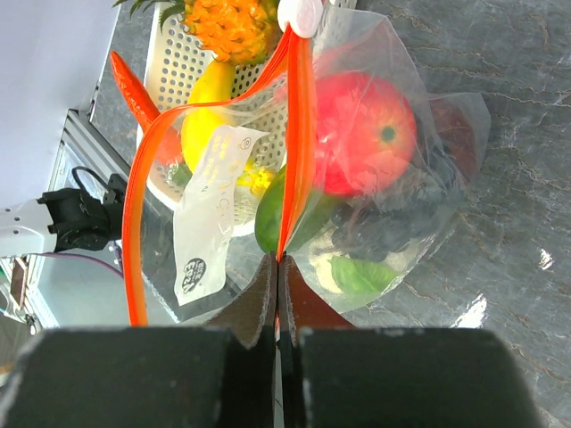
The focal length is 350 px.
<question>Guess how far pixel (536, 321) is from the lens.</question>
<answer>~0.300 m.</answer>
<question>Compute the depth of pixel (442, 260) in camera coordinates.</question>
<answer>~0.339 m.</answer>
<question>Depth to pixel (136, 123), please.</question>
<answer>~0.597 m.</answer>
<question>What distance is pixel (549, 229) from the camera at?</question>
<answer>~0.290 m.</answer>
